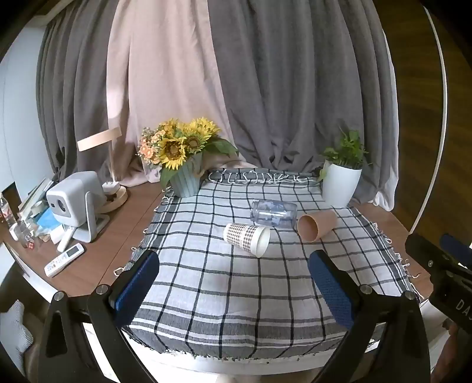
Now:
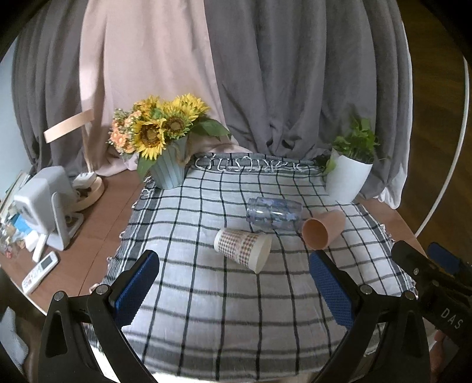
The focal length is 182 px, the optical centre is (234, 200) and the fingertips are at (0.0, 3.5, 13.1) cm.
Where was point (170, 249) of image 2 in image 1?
[187, 241]
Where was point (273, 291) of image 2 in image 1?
[271, 272]
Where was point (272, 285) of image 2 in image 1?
[270, 267]
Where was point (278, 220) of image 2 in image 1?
[276, 218]
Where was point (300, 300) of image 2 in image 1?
[295, 280]
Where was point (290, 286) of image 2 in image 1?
[286, 269]
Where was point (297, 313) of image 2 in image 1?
[291, 290]
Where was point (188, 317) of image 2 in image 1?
[199, 290]
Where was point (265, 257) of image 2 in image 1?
[265, 245]
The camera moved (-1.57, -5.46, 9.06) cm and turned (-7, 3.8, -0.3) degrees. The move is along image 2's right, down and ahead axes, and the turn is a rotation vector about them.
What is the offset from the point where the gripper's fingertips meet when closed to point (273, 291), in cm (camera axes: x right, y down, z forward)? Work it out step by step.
In image 1: (271, 272)
Lens distortion: too large to triangulate
Estimated depth ~ 29.1 cm
Right of the camera ~ 7.0 cm
Down from the camera ~ 16.4 cm
Offset = (right, down, depth) - fingertips = (7.0, 16.4, 29.1) - (0.0, 3.5, 13.1) = (7.0, 12.9, 16.0) cm
Between the fingers? no
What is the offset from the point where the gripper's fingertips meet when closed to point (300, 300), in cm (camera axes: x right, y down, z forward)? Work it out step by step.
In image 1: (295, 280)
Lens distortion: too large to triangulate
Estimated depth ~ 27.4 cm
Right of the camera ~ 12.0 cm
Down from the camera ~ 18.0 cm
Offset = (right, down, depth) - fingertips = (12.0, 18.0, 27.4) - (0.0, 3.5, 13.1) = (12.0, 14.5, 14.3) cm
Between the fingers? no
